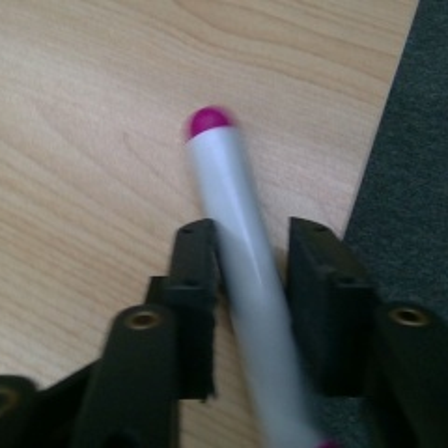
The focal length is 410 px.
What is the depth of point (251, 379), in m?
0.084
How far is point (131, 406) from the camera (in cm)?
5.0
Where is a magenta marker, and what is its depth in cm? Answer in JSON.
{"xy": [258, 310], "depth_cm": 8.6}
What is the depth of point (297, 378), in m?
0.082
